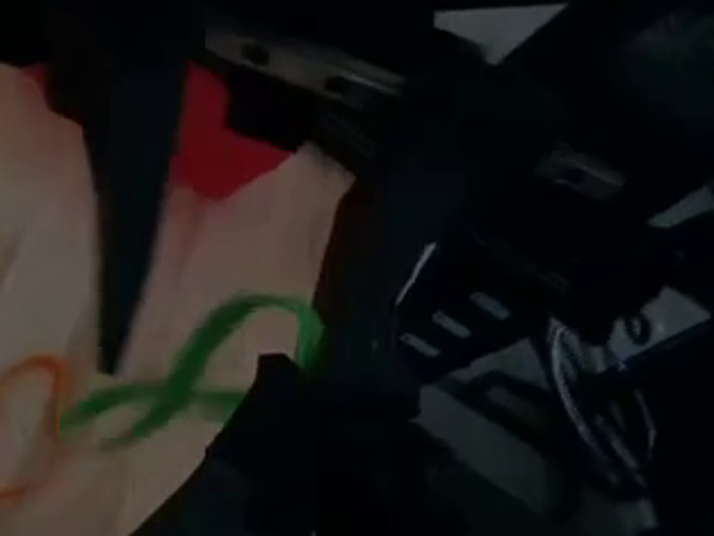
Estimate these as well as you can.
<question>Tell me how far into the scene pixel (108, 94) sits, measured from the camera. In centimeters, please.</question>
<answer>13.1 cm</answer>
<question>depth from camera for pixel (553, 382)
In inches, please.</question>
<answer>90.0 in</answer>
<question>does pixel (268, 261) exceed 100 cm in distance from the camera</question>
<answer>No</answer>
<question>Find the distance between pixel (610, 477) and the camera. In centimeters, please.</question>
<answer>224.9 cm</answer>
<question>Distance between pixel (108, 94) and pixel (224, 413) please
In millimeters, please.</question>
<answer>290 mm</answer>
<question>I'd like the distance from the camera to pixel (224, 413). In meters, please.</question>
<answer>0.397 m</answer>
